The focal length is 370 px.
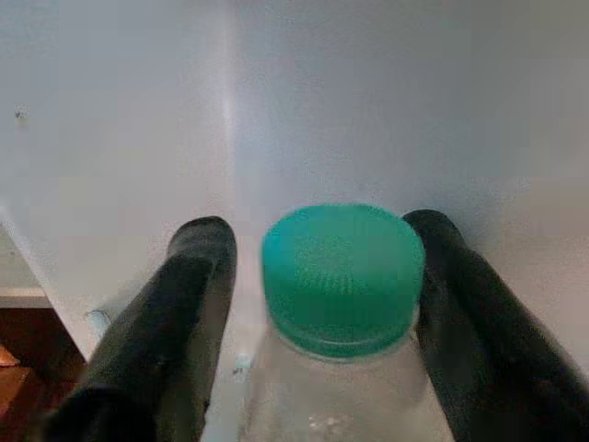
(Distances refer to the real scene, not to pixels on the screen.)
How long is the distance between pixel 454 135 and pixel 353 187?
0.094ft

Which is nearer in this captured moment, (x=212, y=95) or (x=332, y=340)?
(x=332, y=340)

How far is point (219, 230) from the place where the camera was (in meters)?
0.09

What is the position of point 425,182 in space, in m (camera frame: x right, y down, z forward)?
(0.035, -0.009, 0.098)

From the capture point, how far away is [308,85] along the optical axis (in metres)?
0.09

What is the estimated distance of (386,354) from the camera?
0.08 meters

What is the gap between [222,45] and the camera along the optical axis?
88 mm

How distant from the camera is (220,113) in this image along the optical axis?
0.326 feet

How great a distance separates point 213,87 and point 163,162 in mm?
30

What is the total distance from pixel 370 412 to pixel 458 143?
66 mm

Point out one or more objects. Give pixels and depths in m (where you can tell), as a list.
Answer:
- green cap [342, 277]: 0.067 m
- clear bottle [336, 405]

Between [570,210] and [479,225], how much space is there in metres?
0.02

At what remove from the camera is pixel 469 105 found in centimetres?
8.5

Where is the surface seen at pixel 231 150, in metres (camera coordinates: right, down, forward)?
(-0.018, -0.018, 0.105)

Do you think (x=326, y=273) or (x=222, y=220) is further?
(x=222, y=220)

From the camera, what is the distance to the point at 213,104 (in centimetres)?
9.8

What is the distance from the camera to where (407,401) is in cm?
8.5

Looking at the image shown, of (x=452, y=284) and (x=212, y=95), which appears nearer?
(x=452, y=284)
